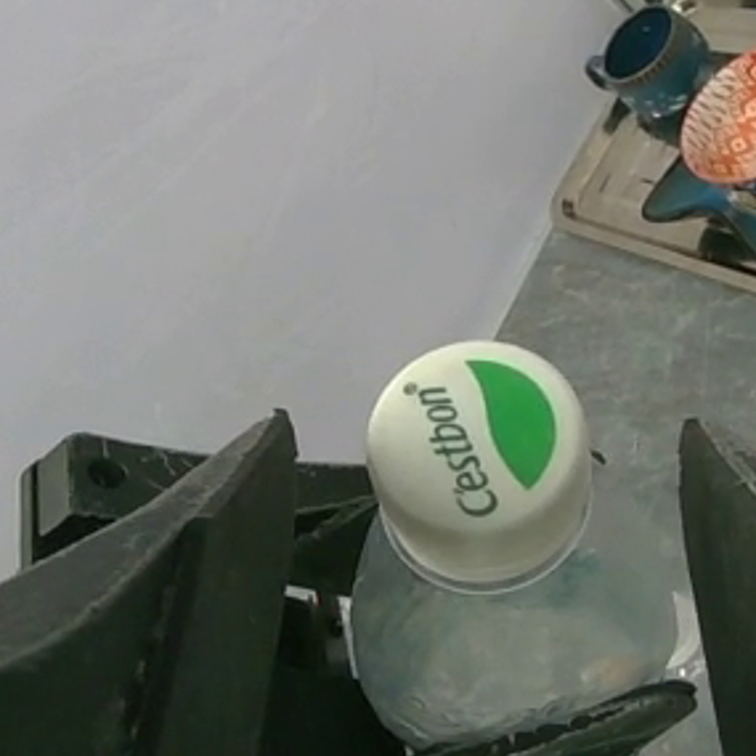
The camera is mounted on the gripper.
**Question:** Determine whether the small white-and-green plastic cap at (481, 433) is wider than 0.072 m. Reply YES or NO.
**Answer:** NO

